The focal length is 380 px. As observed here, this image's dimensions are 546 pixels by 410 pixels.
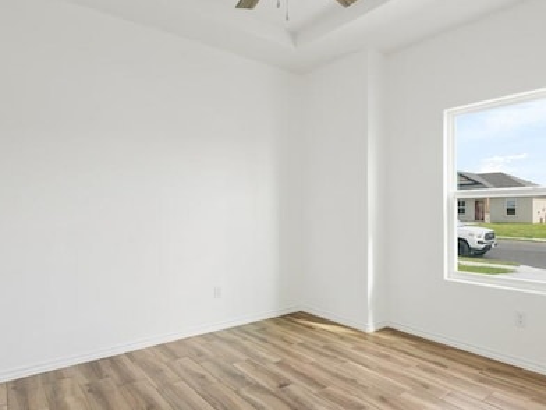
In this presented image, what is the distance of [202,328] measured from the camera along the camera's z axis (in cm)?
383

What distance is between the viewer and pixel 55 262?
3.11 metres

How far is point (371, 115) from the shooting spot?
374 centimetres

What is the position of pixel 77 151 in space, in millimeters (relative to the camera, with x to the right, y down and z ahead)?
(-1530, -425, 3208)

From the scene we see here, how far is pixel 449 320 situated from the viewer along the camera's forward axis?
3.26 metres

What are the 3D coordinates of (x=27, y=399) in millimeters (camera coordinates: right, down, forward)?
(-1568, 1259, 2642)

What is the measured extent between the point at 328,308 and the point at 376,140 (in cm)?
191

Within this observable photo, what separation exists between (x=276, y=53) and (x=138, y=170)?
1849mm

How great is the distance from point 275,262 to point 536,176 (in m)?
2.74

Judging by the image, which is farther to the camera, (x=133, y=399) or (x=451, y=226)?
(x=451, y=226)

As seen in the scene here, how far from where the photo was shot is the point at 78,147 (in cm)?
321

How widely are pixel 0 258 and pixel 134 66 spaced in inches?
72.1

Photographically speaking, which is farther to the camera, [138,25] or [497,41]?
[138,25]

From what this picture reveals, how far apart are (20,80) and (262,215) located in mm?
2394

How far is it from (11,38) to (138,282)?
2077 mm

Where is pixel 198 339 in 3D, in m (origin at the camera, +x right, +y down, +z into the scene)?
(-0.68, 1.26, 3.66)

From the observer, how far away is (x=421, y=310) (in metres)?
3.52

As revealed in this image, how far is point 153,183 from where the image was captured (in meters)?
3.57

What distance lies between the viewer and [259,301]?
13.9 feet

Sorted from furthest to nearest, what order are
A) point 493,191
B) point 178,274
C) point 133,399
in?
point 178,274 > point 493,191 > point 133,399

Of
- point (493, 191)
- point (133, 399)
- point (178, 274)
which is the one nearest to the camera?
point (133, 399)

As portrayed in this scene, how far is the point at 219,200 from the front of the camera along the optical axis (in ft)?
13.1
